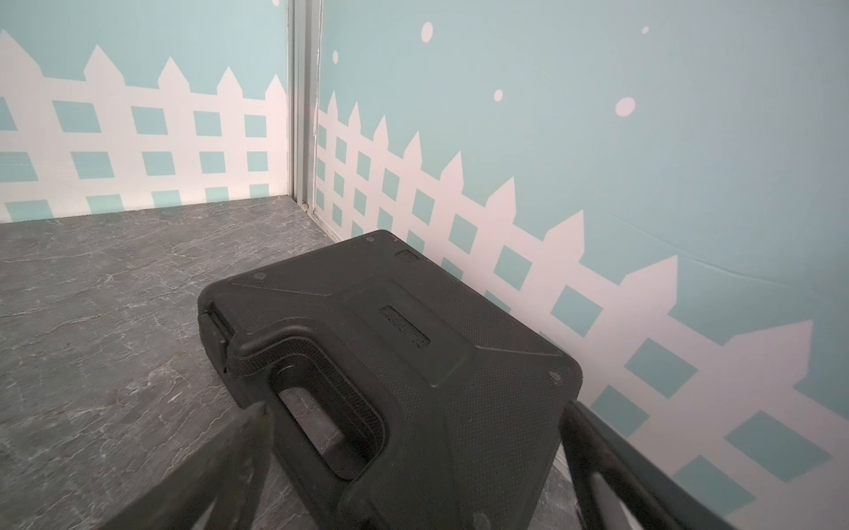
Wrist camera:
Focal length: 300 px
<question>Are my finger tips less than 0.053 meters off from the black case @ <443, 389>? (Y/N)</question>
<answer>N</answer>
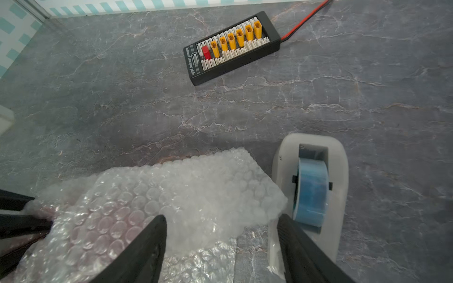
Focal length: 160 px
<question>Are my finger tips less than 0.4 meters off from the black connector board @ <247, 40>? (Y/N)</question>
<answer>Y</answer>
